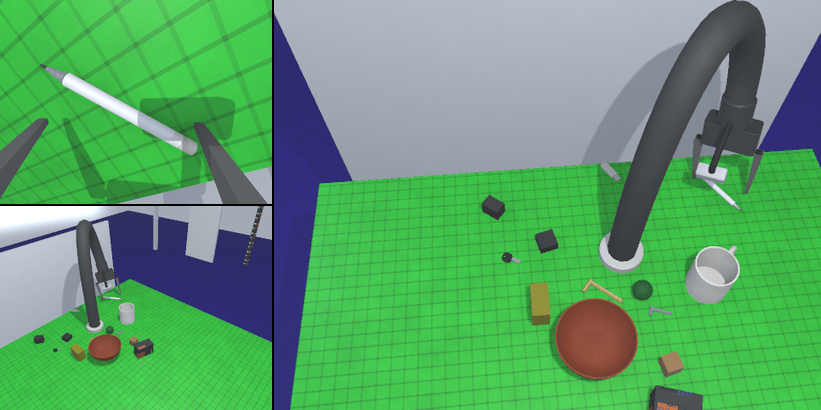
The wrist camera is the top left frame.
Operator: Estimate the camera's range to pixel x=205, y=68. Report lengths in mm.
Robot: 97 millimeters
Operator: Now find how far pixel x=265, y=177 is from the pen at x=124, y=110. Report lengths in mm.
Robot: 339 millimeters
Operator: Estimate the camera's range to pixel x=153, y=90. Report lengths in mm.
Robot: 109 millimeters
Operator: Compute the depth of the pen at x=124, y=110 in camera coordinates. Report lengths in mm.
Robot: 108 millimeters
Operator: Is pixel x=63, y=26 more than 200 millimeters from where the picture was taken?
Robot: No
